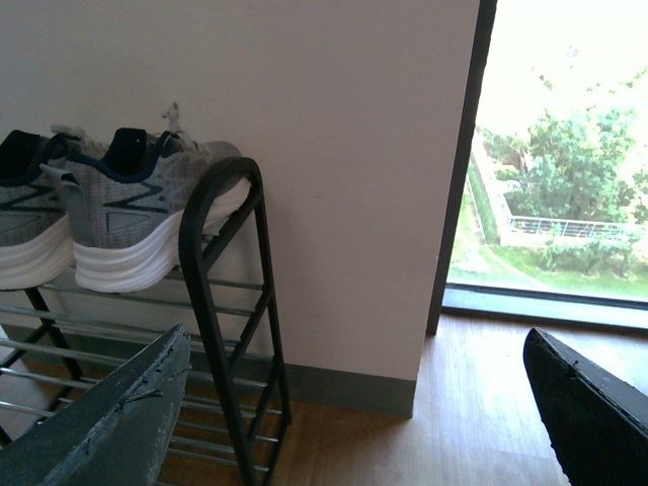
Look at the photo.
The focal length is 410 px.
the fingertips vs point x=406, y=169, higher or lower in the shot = lower
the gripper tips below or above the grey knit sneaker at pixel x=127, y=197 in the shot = below
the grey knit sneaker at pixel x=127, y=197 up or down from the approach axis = down
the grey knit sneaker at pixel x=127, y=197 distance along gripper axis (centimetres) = 24.2
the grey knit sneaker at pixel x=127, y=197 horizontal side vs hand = left
